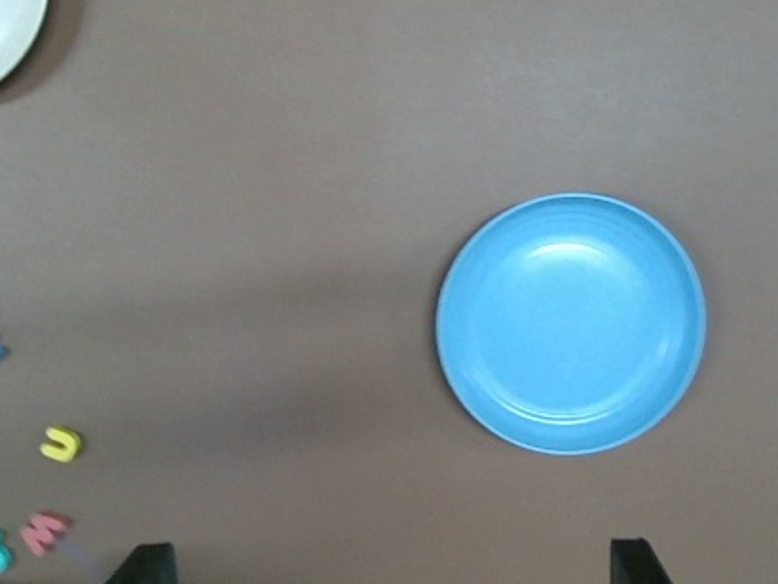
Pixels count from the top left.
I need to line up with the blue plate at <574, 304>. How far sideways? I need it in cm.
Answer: 11.3 centimeters to the right
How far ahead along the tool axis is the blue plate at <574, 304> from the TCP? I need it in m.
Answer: 0.396 meters
